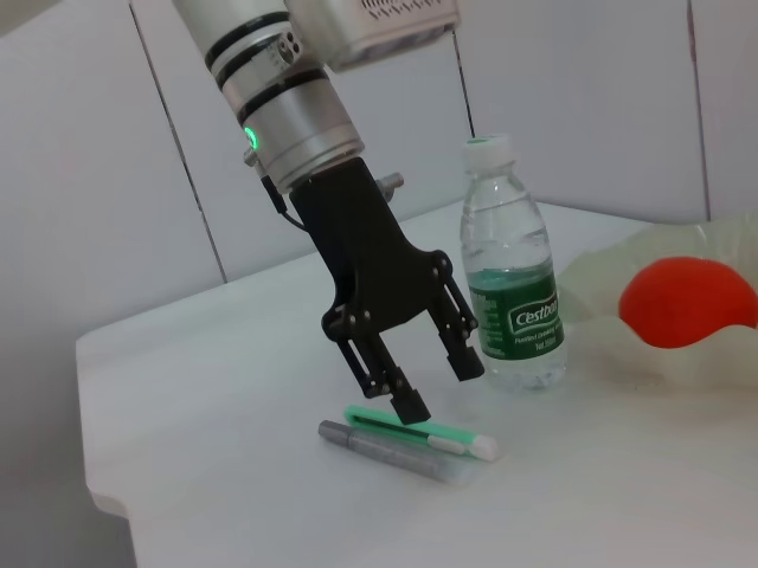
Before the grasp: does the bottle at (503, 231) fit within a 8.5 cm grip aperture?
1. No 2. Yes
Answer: 2. Yes
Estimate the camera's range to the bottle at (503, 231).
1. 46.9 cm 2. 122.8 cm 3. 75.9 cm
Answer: 1. 46.9 cm
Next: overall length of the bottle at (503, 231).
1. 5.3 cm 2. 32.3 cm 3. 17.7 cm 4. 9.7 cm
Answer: 3. 17.7 cm
